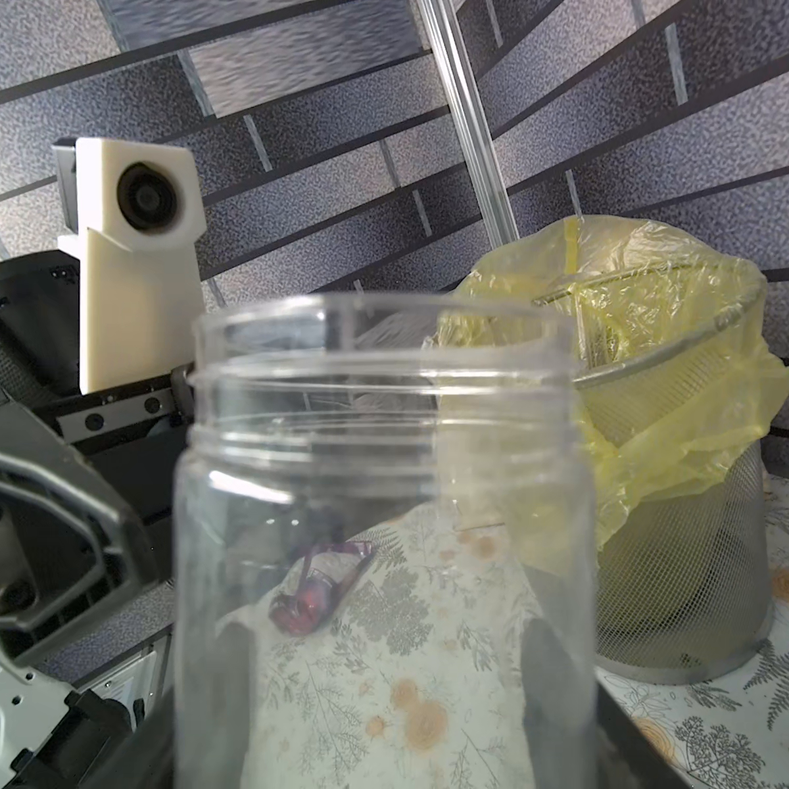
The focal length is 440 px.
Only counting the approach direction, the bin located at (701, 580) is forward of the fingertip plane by 174 mm.
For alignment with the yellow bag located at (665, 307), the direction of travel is right.
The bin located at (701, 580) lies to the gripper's right.
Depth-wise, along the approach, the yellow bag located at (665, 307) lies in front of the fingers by 327 mm.
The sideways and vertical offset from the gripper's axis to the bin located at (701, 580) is 233 mm right and 168 mm down.
